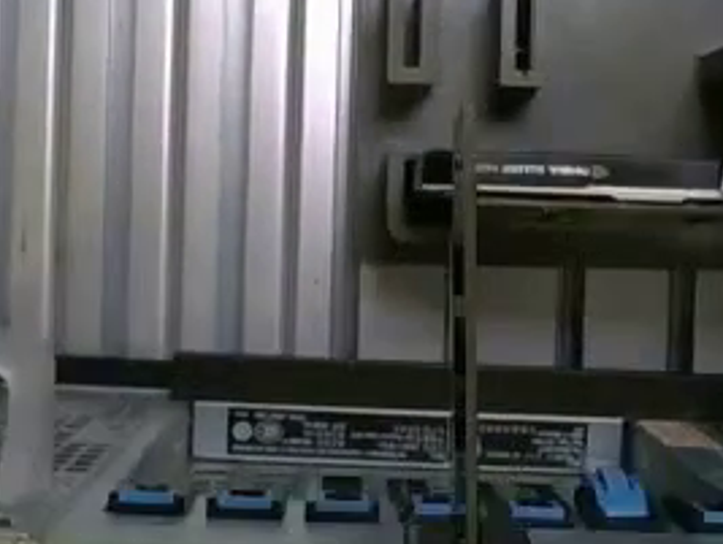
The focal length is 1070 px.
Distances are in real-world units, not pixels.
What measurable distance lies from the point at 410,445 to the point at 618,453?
6.9cm

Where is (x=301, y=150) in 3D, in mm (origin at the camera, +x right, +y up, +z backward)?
(-20, 42, -365)

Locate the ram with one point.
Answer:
[461, 366]

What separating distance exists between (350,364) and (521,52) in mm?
118

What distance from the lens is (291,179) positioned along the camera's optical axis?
14.40 inches

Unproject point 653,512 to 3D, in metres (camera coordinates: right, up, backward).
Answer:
(0.065, -0.054, -0.238)

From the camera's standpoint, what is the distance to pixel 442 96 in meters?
0.358

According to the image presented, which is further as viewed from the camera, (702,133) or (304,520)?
(702,133)

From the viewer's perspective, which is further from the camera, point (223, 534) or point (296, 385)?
point (296, 385)

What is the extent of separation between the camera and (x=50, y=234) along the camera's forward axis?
0.364 meters

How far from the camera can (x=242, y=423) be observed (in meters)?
0.353

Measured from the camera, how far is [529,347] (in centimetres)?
37.4

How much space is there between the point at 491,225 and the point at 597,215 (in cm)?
4.9

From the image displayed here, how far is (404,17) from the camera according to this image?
0.352 metres

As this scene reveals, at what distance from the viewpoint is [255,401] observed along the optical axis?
0.353 metres

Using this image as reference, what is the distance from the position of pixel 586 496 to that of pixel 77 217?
0.204 metres

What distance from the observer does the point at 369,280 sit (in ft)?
1.206

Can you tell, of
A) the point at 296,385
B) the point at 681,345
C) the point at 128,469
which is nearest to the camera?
the point at 128,469
